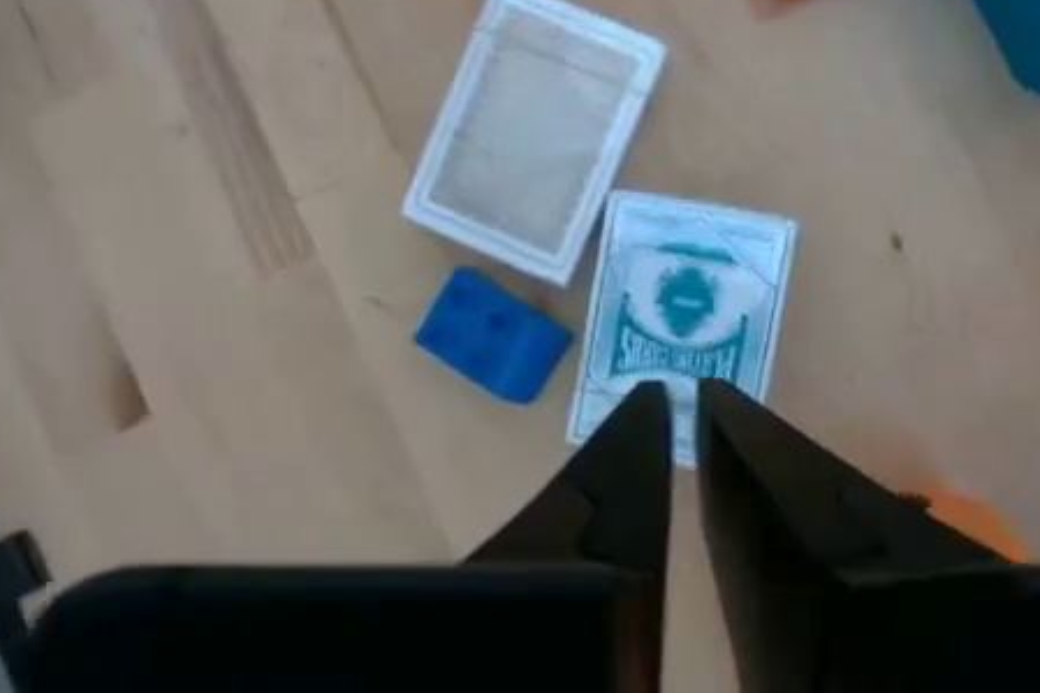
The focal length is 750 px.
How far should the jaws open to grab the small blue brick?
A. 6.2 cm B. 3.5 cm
B
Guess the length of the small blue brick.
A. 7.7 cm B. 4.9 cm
B
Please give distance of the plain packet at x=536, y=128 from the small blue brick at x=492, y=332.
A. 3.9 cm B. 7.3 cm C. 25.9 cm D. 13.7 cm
B
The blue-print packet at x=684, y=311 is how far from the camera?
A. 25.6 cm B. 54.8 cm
A
